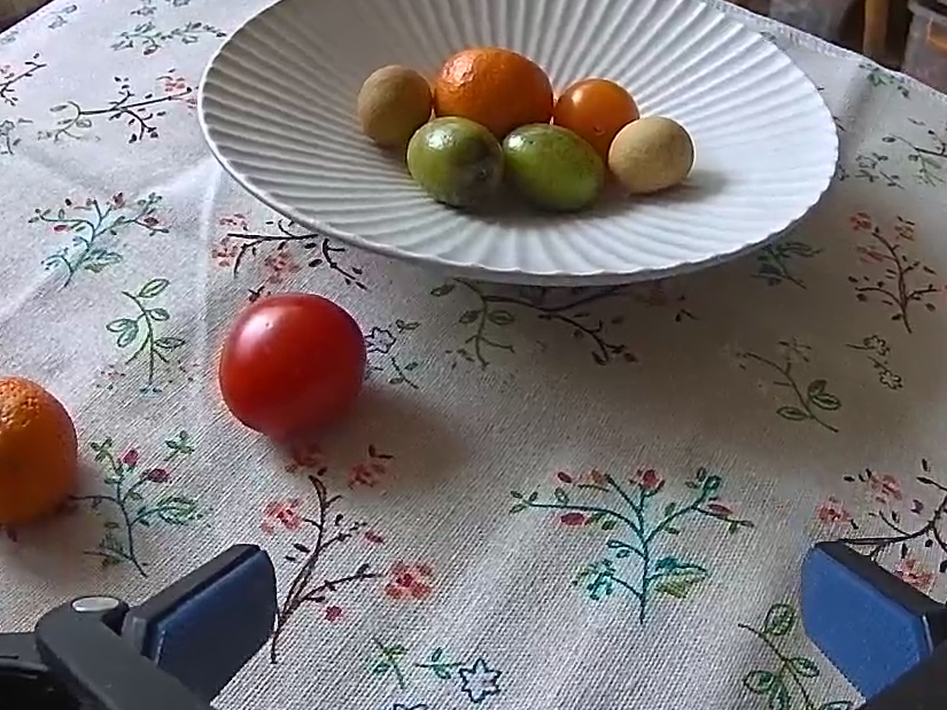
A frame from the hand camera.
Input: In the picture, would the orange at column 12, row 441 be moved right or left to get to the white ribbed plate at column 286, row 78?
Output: right
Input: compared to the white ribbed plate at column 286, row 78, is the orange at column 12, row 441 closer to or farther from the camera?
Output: closer
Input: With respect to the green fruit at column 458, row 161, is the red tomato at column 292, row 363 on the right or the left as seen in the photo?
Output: left
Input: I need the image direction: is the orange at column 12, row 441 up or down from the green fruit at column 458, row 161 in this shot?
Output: down
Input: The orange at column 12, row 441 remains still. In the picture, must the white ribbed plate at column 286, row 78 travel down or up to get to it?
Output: down
